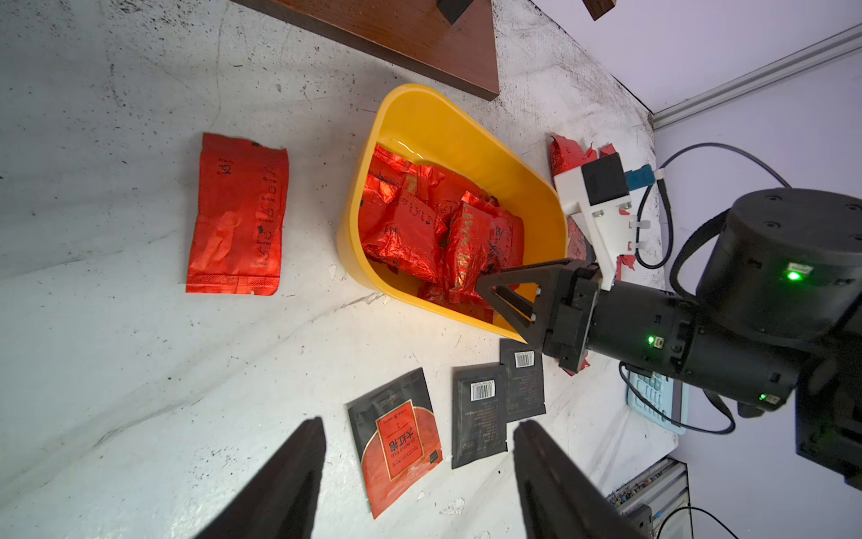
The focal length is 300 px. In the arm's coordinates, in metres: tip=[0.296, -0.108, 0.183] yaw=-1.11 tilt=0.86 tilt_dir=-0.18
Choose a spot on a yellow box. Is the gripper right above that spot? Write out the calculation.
Yellow box: pixel (423, 128)
Spot straight below the gripper: (298, 372)
Gap right in the image ≈ 0.084 m
Gap up in the image ≈ 0.197 m
Image right, in the arm's axes = (cos(yaw), sin(yaw)) = (cos(-1.11), sin(-1.11)) = (0.445, -0.896)
Image up, in the arm's axes = (-sin(yaw), cos(yaw)) = (0.896, 0.445)
Move = gap right × image right + gap up × image up = 0.084 × (0.445, -0.896) + 0.197 × (0.896, 0.445) = (0.214, 0.012) m
New position = tip + move = (0.296, -0.108) + (0.214, 0.012) = (0.510, -0.096) m
Length of the move = √(0.214² + 0.012²) = 0.214 m
Lined up (within 0.02 m)? 0.214 ≥ 0.02, so no
